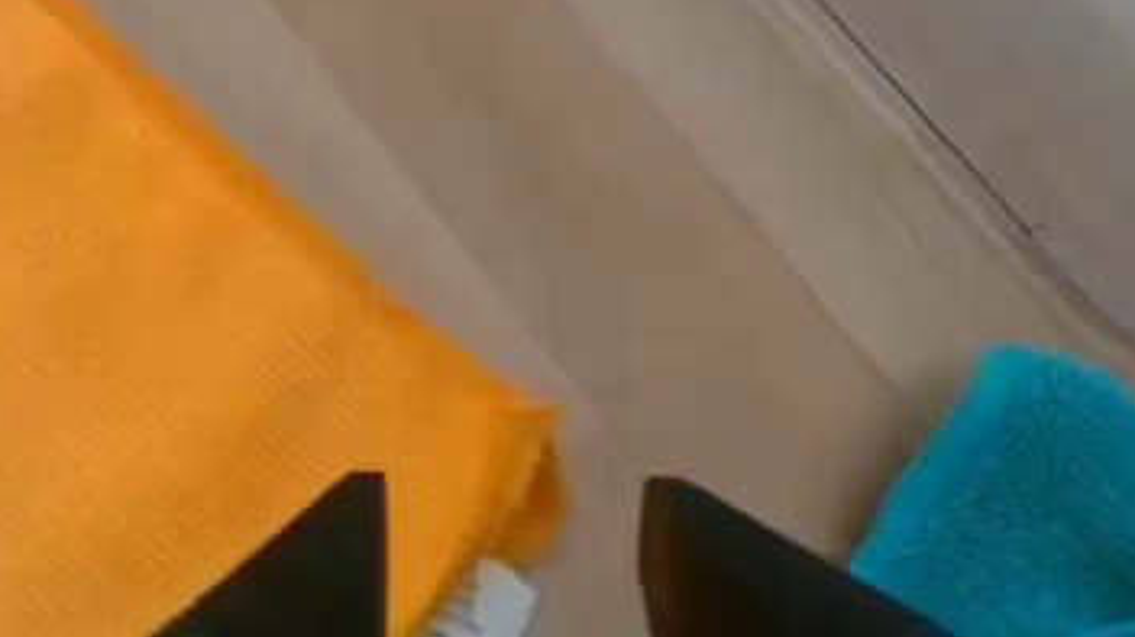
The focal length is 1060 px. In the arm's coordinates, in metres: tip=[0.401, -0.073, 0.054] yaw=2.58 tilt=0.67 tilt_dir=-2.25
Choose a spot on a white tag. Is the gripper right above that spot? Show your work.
White tag: at (470, 632)
Where the gripper would land: (470, 572)
Gap right in the picture ≈ 0.000 m
Gap up in the picture ≈ -0.009 m
Picture right, in the arm's axes = (cos(yaw), sin(yaw)) = (cos(2.58), sin(2.58)) = (-0.846, 0.533)
Picture up, in the arm's axes = (-sin(yaw), cos(yaw)) = (-0.533, -0.846)
Move = gap right * picture right + gap up * picture up = 0.000 * (-0.846, 0.533) + (-0.009) * (-0.533, -0.846) = (0.005, 0.008) m
Goal = tip + move = (0.401, -0.073) + (0.005, 0.008) = (0.406, -0.065) m
Length of the move = sqrt(0.005^2 + 0.008^2) = 0.009 m
Lined up (within 0.02 m)? 0.009 < 0.02, so yes
